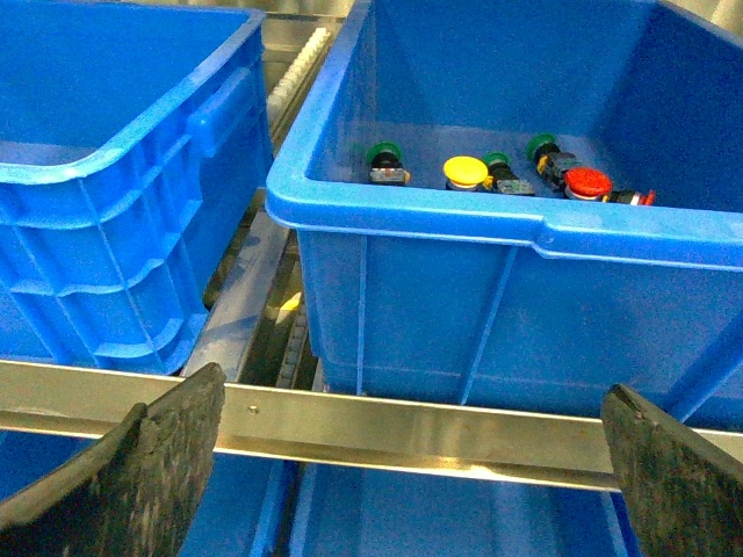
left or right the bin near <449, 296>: right
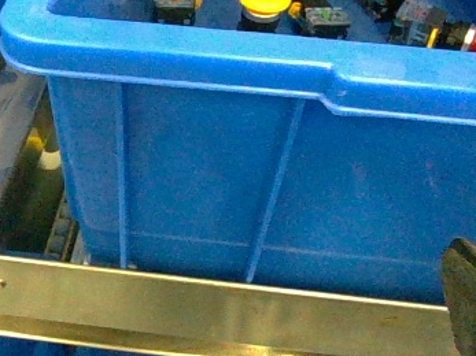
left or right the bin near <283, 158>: right
